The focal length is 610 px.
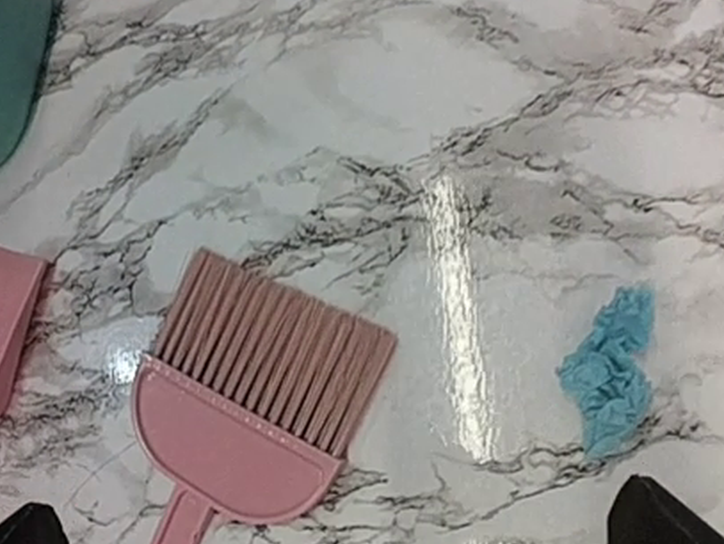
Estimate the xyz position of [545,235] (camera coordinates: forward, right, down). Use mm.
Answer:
(269, 83, -16)

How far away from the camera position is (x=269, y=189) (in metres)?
0.314

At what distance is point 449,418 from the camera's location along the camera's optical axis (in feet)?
0.868

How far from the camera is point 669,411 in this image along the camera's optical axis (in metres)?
0.238

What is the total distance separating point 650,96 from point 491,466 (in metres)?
0.187

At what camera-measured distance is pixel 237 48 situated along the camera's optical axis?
342 millimetres

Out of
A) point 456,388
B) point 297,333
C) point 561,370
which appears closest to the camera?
point 561,370

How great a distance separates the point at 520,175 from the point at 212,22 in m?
0.214

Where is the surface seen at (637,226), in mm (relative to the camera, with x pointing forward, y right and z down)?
(258, 125, -19)

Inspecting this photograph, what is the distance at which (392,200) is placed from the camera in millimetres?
294

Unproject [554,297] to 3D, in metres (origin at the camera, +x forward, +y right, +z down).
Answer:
(0.263, 0.085, 0.012)

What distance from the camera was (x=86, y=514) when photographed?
30.5cm

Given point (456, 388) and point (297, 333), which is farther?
point (297, 333)

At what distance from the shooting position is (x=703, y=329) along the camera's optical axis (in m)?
0.241

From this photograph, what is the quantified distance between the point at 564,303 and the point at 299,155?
15.2 centimetres

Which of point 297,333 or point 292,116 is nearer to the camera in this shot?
point 297,333

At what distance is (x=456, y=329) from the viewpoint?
272 millimetres

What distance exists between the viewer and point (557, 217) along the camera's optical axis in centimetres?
27.0

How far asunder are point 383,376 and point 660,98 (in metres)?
0.188

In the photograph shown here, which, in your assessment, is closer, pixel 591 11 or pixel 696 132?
pixel 696 132

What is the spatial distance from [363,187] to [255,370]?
0.104m

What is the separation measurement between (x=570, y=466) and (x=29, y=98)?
0.407 m

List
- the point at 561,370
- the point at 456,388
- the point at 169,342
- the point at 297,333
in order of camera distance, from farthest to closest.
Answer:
the point at 169,342 → the point at 297,333 → the point at 456,388 → the point at 561,370
